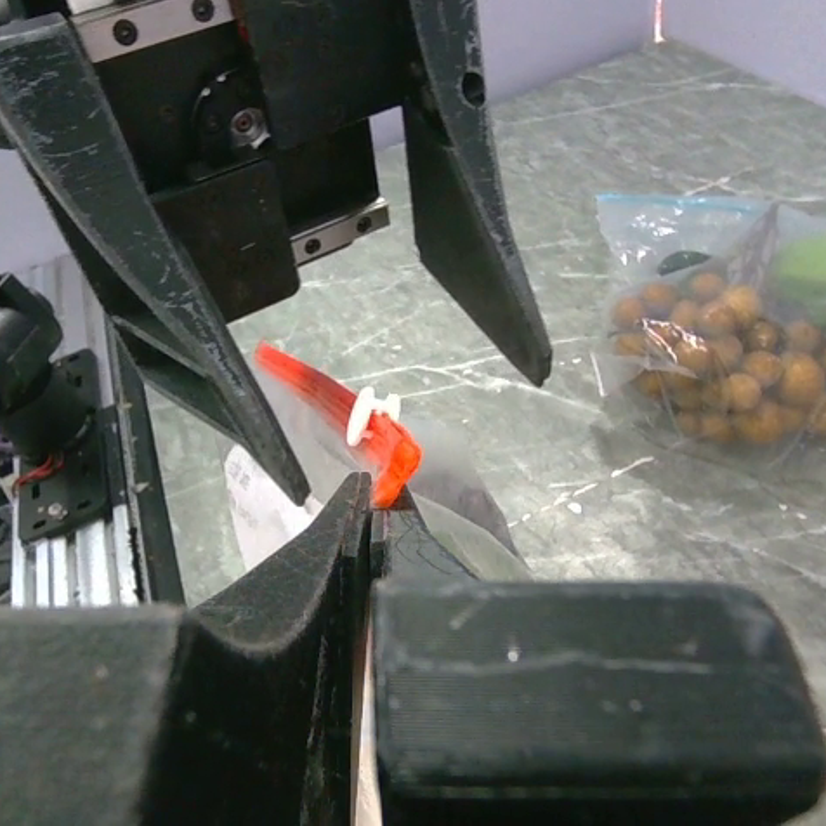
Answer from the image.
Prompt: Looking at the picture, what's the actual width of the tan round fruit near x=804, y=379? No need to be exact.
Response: 1 in

